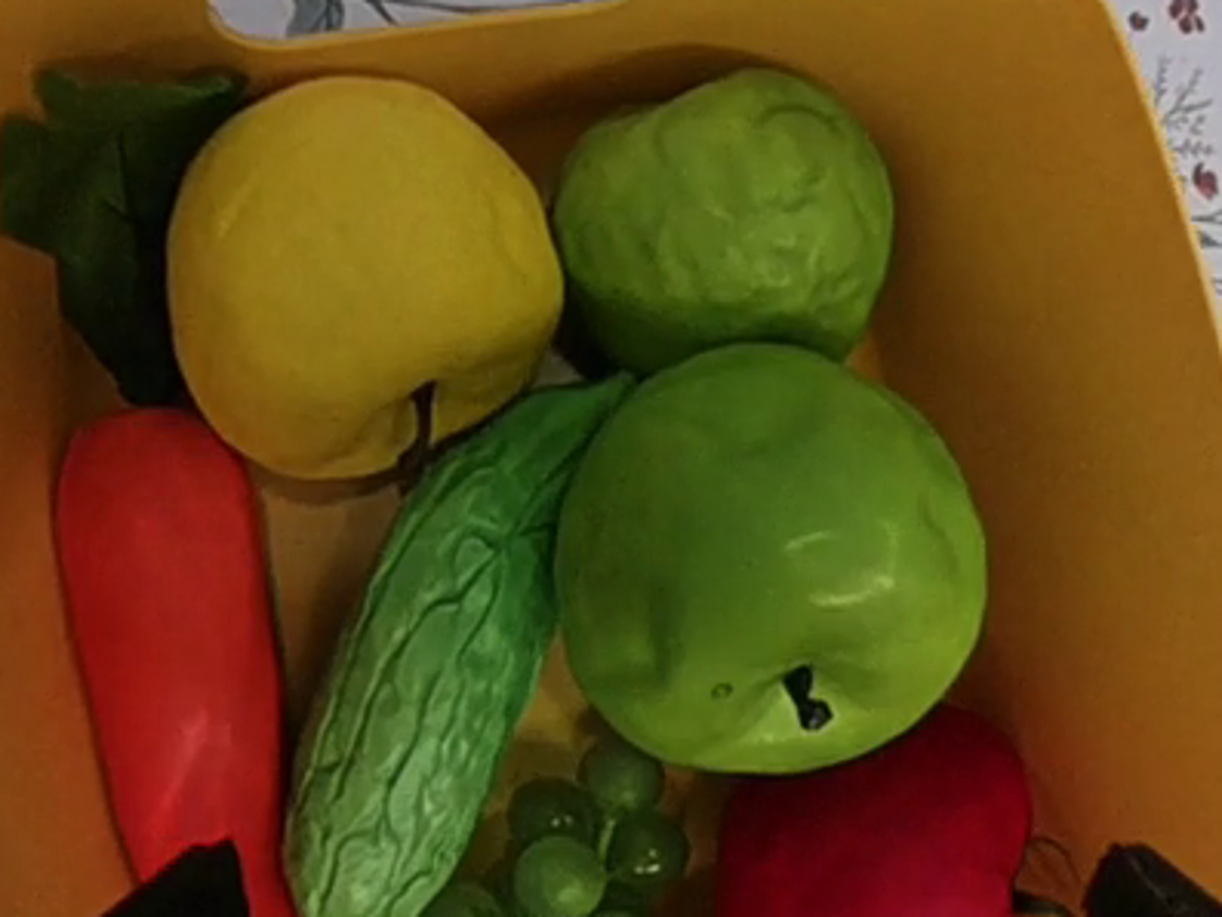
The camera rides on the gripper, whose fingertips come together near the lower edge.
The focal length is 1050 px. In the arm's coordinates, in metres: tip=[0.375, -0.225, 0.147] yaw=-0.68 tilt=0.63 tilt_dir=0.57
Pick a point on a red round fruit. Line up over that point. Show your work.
Red round fruit: at (863, 872)
Spot straight below the gripper: (530, 704)
Gap right in the picture ~ 0.052 m
Gap up in the picture ~ -0.023 m
Picture right, in the arm's axes = (cos(yaw), sin(yaw)) = (cos(-0.68), sin(-0.68)) = (0.778, -0.629)
Picture up, in the arm's axes = (-sin(yaw), cos(yaw)) = (0.629, 0.778)
Move = gap right * picture right + gap up * picture up = 0.052 * (0.778, -0.629) + (-0.023) * (0.629, 0.778) = (0.026, -0.051) m
New position = tip + move = (0.375, -0.225) + (0.026, -0.051) = (0.401, -0.276) m
Distance to move = sqrt(0.026**2 + (-0.051)**2) = 0.057 m
Lined up before the move (within 0.02 m)? 0.057 >= 0.02, so no
